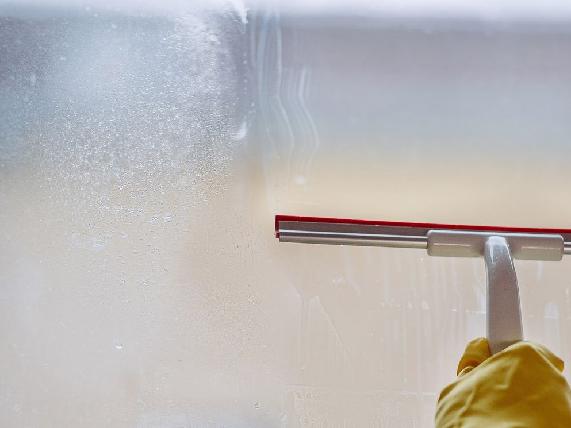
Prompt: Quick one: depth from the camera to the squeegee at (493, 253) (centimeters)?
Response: About 69.8 centimeters

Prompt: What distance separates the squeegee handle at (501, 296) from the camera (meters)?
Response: About 0.665 meters

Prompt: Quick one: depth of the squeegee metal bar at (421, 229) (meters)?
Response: About 0.734 meters

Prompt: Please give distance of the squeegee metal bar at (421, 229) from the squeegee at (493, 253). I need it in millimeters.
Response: About 65 millimeters

